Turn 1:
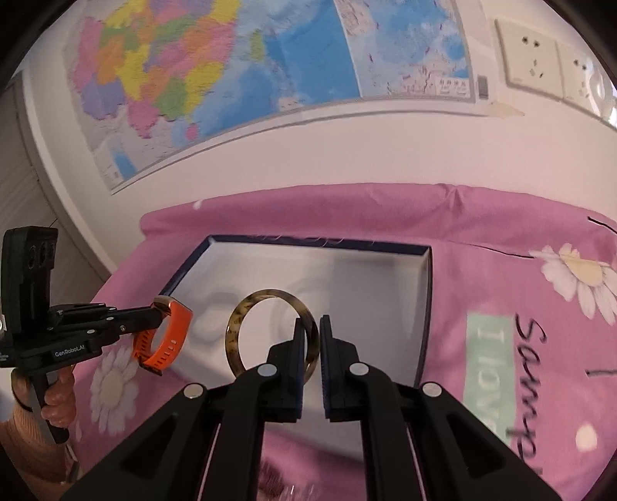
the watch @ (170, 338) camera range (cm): 13.9
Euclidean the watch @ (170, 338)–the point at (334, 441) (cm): 13.8
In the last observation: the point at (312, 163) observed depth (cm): 30.6
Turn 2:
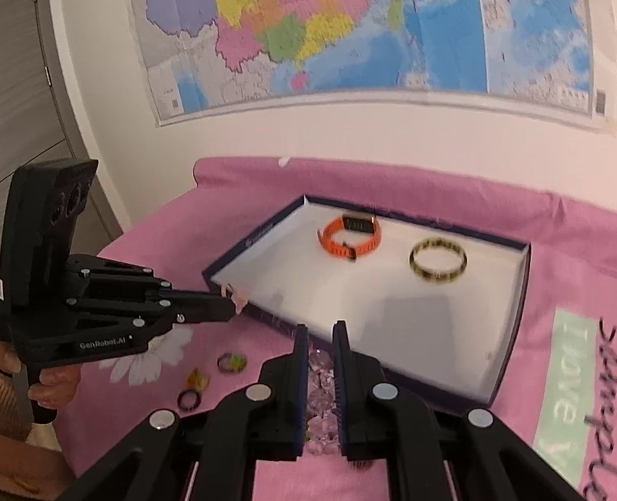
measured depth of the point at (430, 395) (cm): 18.2
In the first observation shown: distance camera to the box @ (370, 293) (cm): 22.3
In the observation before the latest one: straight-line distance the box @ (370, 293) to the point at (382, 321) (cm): 3.4
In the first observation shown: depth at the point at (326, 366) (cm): 7.9
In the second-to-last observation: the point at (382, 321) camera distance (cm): 19.8
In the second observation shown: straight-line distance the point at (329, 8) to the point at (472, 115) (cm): 24.3
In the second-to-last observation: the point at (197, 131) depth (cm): 31.4
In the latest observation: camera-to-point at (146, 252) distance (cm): 45.5
